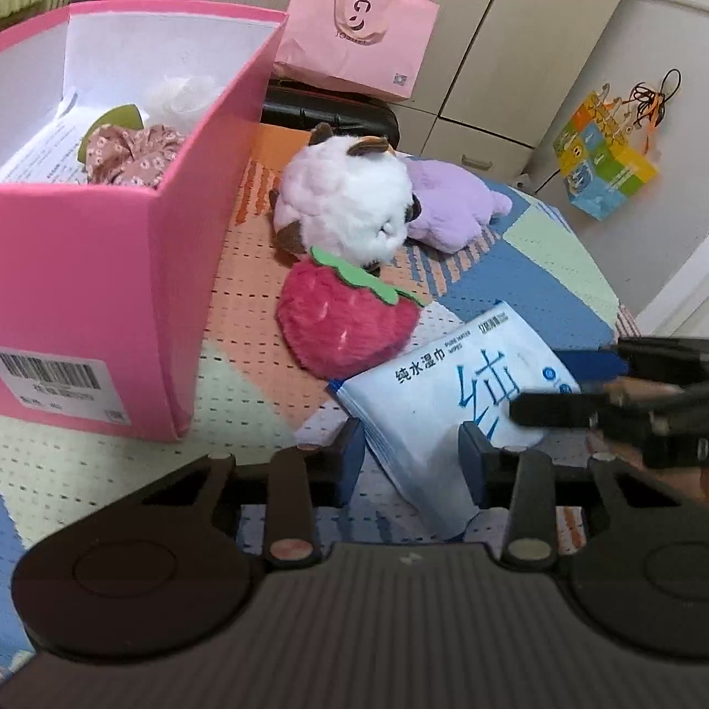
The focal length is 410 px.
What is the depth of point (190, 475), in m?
0.09
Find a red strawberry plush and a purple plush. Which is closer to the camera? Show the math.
Red strawberry plush: at (343, 321), depth: about 16.4 cm
Purple plush: at (458, 203), depth: about 26.9 cm
Depths: 16.4 < 26.9
Closer to the camera: red strawberry plush
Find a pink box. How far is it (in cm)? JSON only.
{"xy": [89, 284], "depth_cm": 6.7}
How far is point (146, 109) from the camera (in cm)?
20.9
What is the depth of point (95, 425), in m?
0.11
